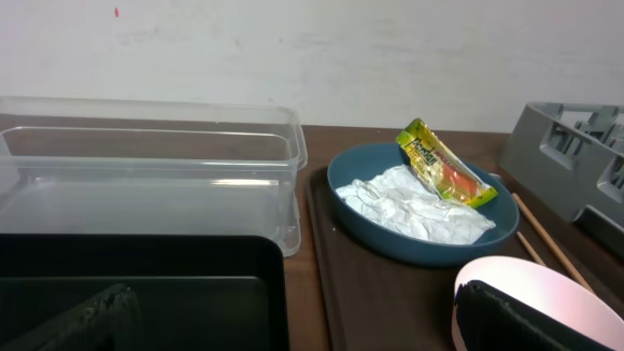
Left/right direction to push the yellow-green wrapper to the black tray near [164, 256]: left.
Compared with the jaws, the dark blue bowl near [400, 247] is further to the right in the image.
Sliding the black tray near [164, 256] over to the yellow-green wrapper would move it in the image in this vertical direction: up.
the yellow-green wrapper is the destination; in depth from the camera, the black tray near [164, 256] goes farther
